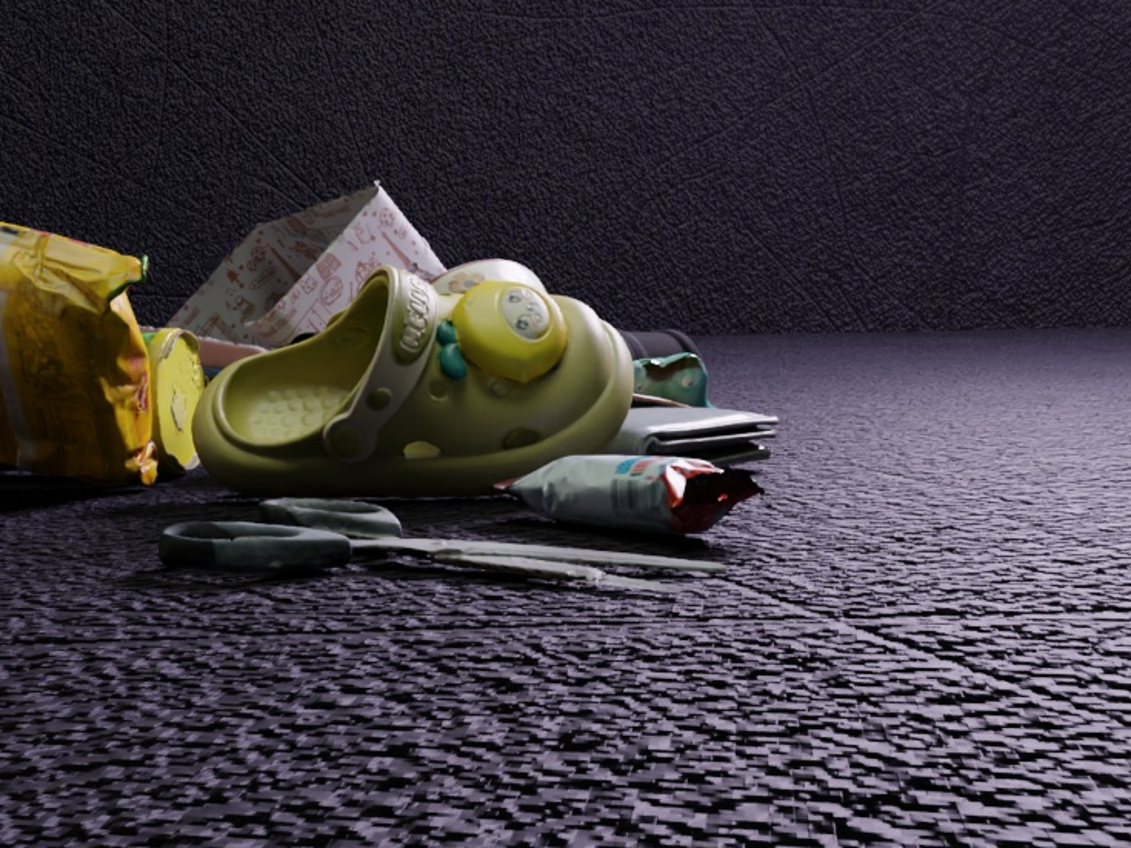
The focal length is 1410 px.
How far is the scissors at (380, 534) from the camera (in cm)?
43.8
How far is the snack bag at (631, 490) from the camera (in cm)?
49.6
